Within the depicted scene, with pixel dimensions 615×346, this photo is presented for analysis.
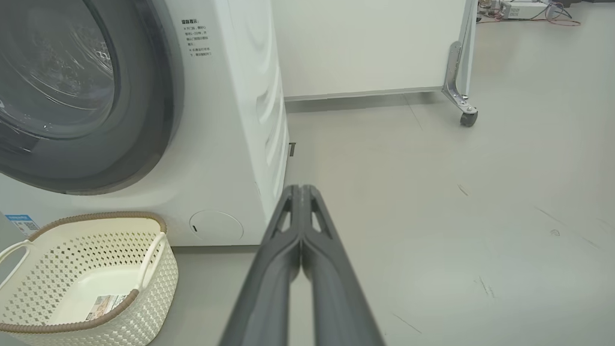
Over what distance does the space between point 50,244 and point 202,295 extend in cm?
33.1

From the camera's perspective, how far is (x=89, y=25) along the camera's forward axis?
389 mm

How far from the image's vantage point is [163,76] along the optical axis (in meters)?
0.382

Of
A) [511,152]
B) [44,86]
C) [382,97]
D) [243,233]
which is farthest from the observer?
[382,97]

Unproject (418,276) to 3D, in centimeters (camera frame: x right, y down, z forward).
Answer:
(22.1, 20.7, 58.6)

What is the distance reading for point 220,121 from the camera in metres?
0.459

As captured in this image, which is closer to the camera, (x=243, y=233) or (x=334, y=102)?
(x=243, y=233)

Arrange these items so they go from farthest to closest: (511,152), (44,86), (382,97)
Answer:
(382,97)
(511,152)
(44,86)

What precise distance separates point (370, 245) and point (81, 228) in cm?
62.2

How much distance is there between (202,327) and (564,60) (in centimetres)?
190.6

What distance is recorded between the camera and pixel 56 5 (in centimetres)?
37.4

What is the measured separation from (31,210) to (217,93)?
1.724 ft

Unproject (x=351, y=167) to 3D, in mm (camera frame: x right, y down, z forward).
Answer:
(134, -17, 905)

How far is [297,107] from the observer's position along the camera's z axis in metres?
1.285

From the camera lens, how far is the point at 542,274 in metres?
0.565

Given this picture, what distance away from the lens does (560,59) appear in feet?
4.842

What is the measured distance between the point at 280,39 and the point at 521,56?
1.295 metres

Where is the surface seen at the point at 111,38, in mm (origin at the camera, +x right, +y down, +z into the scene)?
(-253, -174, 367)

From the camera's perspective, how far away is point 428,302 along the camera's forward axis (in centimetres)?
54.0

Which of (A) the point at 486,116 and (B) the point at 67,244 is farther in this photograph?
(A) the point at 486,116

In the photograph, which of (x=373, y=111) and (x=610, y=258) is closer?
(x=610, y=258)

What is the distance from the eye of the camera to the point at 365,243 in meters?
0.668

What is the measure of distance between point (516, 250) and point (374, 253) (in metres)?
0.289
